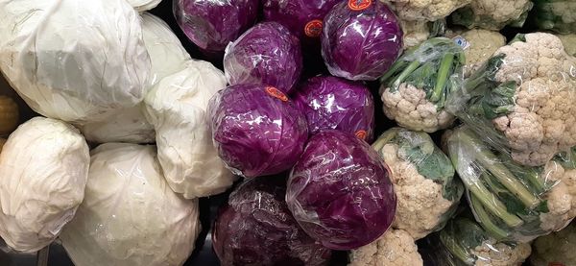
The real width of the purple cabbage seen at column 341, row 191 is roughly 16 cm.
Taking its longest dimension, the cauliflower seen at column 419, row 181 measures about 16 cm.
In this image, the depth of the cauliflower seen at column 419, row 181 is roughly 116 cm.
